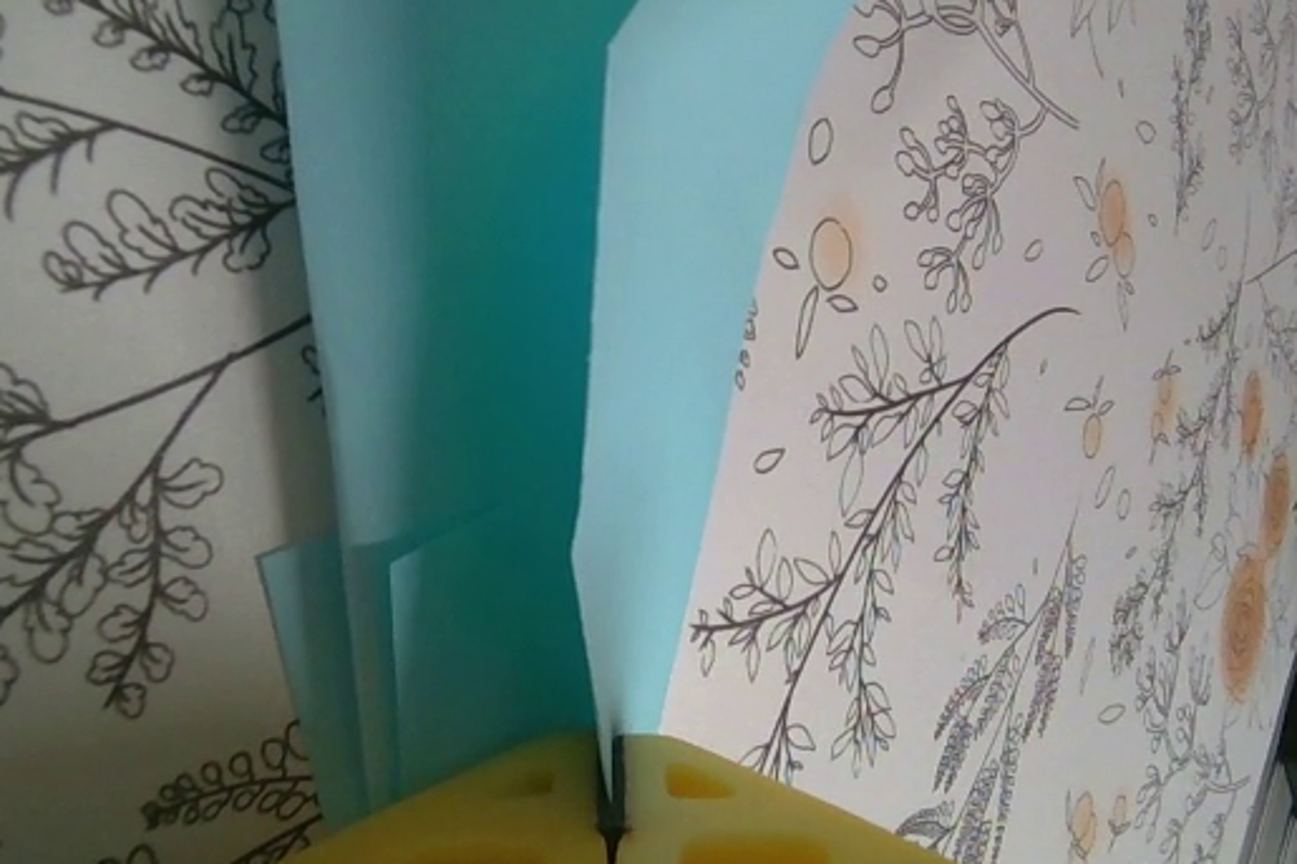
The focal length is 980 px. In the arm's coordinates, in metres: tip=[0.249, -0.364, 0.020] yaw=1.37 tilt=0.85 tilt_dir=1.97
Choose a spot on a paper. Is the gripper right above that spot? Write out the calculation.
Paper: at (482, 197)
Going straight down, the gripper lands at: (573, 770)
Gap right in the image ≈ -0.014 m
Gap up in the image ≈ 0.053 m
Image right, in the arm's axes = (cos(yaw), sin(yaw)) = (cos(1.37), sin(1.37)) = (0.199, 0.980)
Image up, in the arm's axes = (-sin(yaw), cos(yaw)) = (-0.980, 0.199)
Move = gap right × image right + gap up × image up = -0.014 × (0.199, 0.980) + 0.053 × (-0.980, 0.199) = (-0.055, -0.003) m
New position = tip + move = (0.249, -0.364) + (-0.055, -0.003) = (0.194, -0.367) m
Distance to move = √((-0.055)² + (-0.003)²) = 0.055 m
Lined up (within 0.02 m)? 0.055 ≥ 0.02, so no
